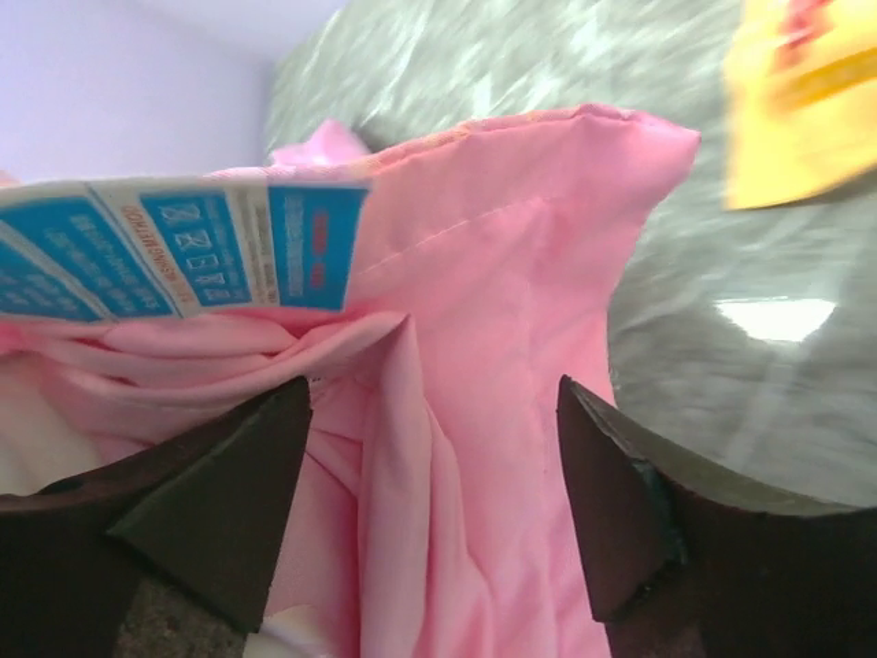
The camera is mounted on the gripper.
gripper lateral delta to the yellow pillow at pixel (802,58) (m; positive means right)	0.151
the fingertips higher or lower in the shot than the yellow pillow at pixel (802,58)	lower
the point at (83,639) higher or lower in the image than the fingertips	lower
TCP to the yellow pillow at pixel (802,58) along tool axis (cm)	14.8
